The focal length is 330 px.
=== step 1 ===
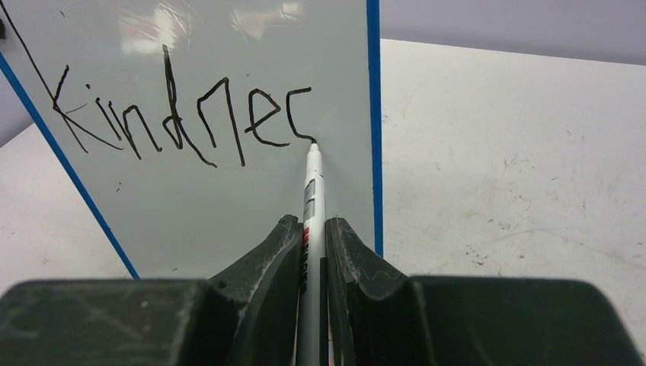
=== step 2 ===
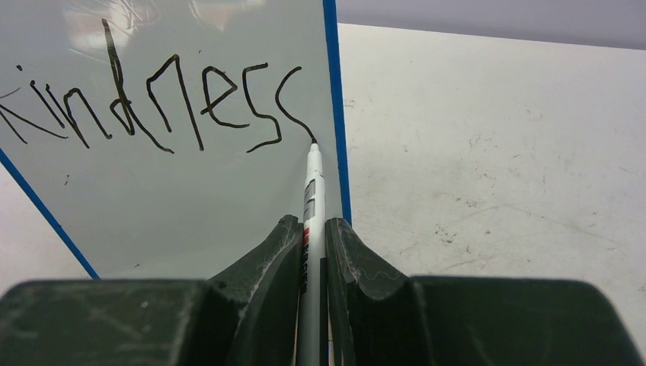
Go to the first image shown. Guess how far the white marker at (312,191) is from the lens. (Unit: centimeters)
15.6 cm
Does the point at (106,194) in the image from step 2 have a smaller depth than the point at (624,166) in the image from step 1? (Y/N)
Y
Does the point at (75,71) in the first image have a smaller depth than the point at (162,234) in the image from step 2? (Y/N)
Y
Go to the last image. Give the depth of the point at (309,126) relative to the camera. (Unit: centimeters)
18.5 cm
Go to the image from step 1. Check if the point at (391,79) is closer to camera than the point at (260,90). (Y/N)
N
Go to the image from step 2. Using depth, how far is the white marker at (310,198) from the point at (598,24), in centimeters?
58.7 cm
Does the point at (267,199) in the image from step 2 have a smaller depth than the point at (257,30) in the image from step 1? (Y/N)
N
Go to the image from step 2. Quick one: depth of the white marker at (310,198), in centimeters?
15.3 cm
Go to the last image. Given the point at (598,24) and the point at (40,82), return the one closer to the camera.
the point at (40,82)
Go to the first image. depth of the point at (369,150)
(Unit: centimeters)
19.1 cm
